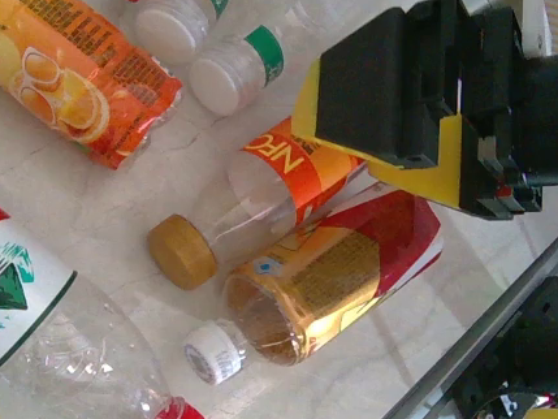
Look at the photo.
How much is the distance from pixel (450, 387) to the red label at (329, 276)? Answer in a sentence. The distance is about 20.4 centimeters.
Is pixel (269, 288) in front of the orange juice bottle at (30, 48), as seen from the camera? True or false? False.
Where along the depth axis is the red label at (329, 276), counting from the camera? Tell me briefly. 28.3 centimeters, roughly.
